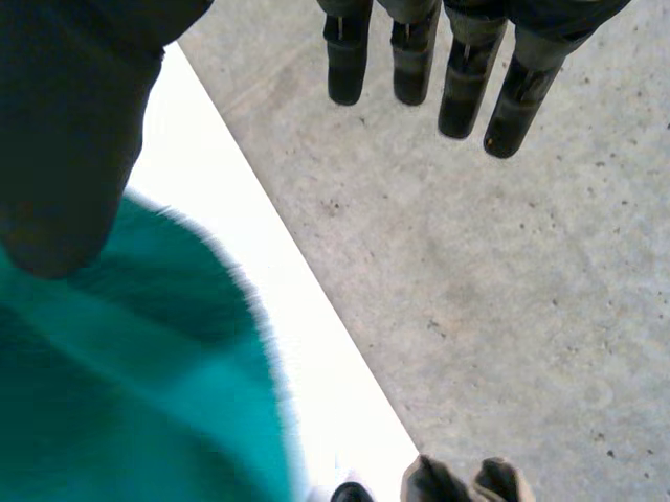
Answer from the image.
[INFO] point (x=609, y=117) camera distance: 18.2 inches.
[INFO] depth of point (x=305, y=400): 14.7 inches.
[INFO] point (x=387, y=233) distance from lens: 21.5 inches.
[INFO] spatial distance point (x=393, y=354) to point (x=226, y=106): 16.7 inches.
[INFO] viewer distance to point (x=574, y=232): 18.9 inches.
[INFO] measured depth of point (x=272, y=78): 22.7 inches.
